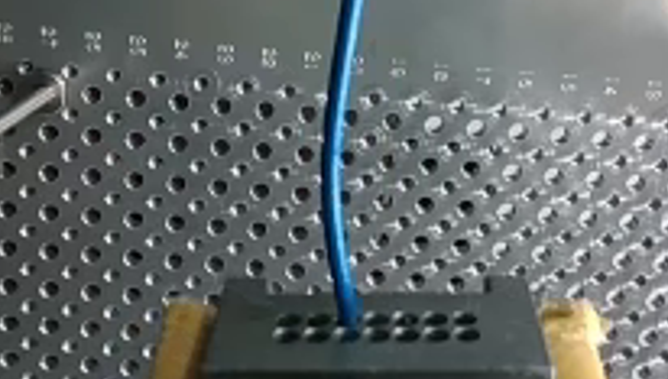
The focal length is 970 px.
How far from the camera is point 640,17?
0.444 metres

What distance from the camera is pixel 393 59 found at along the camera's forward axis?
453 mm

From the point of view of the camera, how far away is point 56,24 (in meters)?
0.452

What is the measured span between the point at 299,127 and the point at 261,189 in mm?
39

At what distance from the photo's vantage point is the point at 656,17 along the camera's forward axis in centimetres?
44.4

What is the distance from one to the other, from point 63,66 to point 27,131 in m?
0.037

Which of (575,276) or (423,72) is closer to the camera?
(423,72)

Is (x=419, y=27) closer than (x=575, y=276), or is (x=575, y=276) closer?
(x=419, y=27)

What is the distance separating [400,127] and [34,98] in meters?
0.166

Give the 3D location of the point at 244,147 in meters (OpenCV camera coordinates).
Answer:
(-0.043, -0.020, 0.468)

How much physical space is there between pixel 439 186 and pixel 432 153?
0.017 meters

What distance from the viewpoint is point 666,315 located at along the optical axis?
490 mm

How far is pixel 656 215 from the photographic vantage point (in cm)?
47.3

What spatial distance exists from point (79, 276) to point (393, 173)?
16.5 cm

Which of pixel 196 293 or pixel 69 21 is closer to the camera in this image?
pixel 69 21

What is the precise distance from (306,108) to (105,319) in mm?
149

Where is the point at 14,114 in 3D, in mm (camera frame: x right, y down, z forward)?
(-132, -31, 411)

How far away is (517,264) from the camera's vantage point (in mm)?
483

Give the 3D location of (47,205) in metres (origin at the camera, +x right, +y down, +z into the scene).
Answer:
(-0.140, 0.008, 0.481)

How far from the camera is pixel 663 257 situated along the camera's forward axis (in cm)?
48.2

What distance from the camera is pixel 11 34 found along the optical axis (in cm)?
45.4
